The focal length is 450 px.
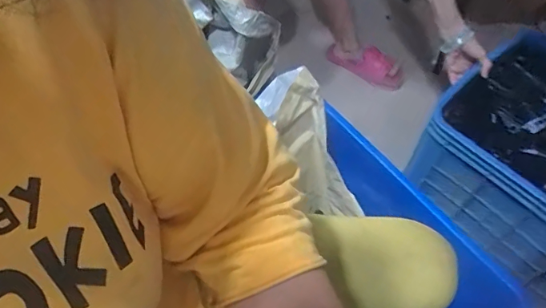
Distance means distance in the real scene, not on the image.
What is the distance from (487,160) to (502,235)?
0.619 ft

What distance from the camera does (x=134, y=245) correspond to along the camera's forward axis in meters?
0.270

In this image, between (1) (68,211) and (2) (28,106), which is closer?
(2) (28,106)

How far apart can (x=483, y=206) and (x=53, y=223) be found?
35.35 inches

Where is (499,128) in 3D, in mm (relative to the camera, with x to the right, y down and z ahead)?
(465, -52, 930)

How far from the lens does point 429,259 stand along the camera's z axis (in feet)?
1.545

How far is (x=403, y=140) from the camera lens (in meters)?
1.390

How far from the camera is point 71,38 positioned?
19.7cm

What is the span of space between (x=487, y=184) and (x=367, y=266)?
21.38 inches

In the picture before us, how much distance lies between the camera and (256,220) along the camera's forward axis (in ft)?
1.076

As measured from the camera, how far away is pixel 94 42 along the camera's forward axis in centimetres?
20.5

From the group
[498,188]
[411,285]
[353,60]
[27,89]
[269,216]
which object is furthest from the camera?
[353,60]

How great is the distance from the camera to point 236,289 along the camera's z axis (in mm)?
319

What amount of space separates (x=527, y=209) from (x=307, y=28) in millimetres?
954

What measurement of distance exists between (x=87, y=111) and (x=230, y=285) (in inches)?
6.39

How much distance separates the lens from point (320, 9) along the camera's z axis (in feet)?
4.837

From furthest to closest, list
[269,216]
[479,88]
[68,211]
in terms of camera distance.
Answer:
[479,88] > [269,216] > [68,211]

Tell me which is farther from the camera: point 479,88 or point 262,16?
point 479,88

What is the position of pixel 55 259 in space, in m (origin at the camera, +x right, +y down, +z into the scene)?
(-0.111, 0.054, 0.233)

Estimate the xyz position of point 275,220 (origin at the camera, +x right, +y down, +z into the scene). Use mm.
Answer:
(1, 48, 332)

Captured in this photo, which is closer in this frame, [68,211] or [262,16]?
[68,211]

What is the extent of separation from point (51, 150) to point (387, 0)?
58.56 inches

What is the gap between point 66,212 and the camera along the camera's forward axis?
233 mm
